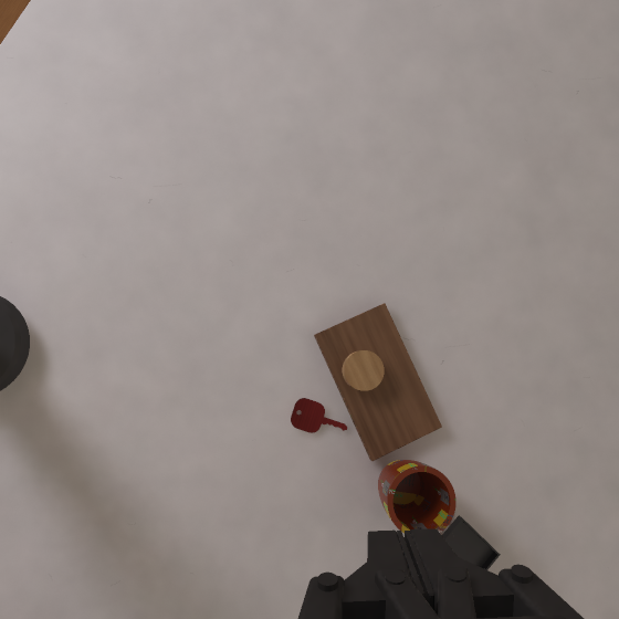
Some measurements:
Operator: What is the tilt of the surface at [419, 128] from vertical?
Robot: 90°
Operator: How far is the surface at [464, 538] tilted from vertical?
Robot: 90°
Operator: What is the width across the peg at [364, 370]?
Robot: 1.3 inches
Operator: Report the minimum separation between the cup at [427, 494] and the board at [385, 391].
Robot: 0.3 inches
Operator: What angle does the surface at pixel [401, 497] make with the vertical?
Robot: 88°
